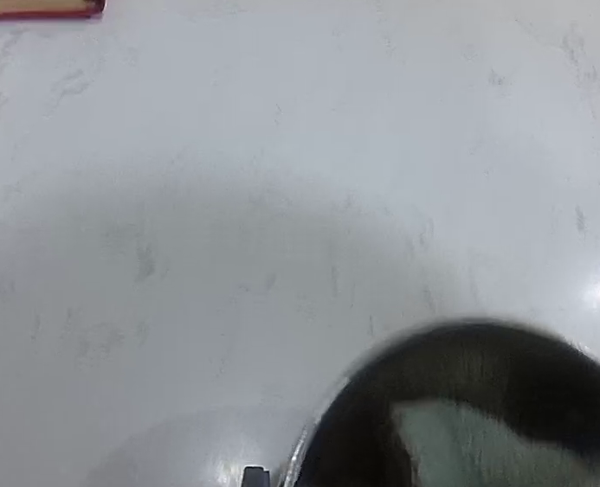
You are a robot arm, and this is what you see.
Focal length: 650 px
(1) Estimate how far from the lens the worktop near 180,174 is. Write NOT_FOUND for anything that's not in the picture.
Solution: 25.9 cm
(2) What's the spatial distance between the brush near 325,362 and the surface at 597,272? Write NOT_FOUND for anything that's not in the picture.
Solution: NOT_FOUND
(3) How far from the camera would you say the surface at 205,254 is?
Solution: 24.2 cm
